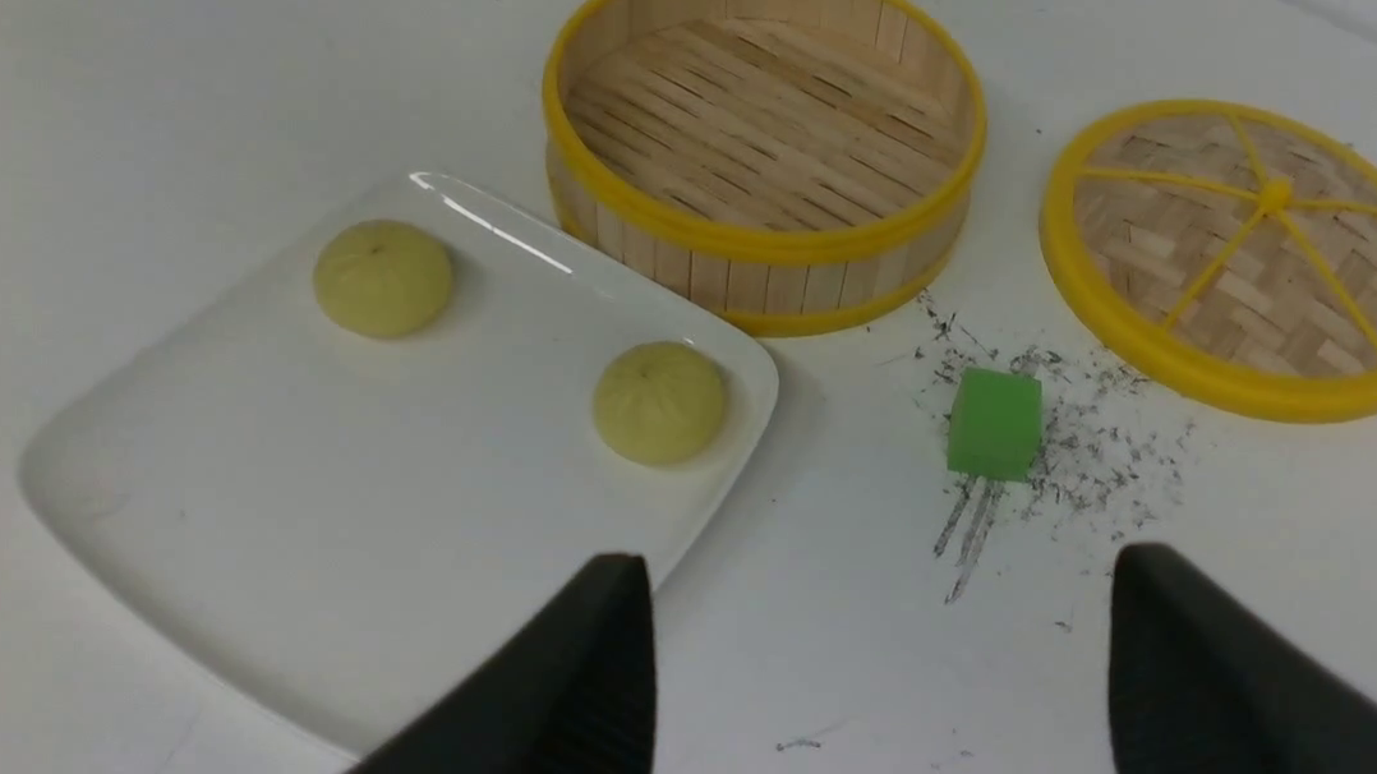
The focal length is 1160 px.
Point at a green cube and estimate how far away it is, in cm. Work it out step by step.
Pixel: (993, 446)
Opposite edges: (987, 478), (1005, 373)
Size in pixels = sqrt((1005 - 987)^2 + (478 - 373)^2) = 107 px
Actual size: about 4.8 cm
Distance = focal length * actual size / size in pixels = 1160 * 4.8 / 107 = 52.0 cm
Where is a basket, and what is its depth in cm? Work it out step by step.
Pixel: (765, 98)
Opposite edges: (561, 33), (956, 231)
Size in pixels = sqrt((956 - 561)^2 + (231 - 33)^2) = 442 px
Actual size: about 22.4 cm
Distance = focal length * actual size / size in pixels = 1160 * 22.4 / 442 = 58.8 cm
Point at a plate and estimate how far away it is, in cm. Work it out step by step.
Pixel: (334, 494)
Opposite edges: (167, 636), (654, 284)
Size in pixels = sqrt((654 - 167)^2 + (636 - 284)^2) = 601 px
Actual size: about 23.9 cm
Distance = focal length * actual size / size in pixels = 1160 * 23.9 / 601 = 46.1 cm
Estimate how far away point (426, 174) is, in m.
0.574
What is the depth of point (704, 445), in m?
0.493
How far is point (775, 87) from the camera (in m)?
0.638
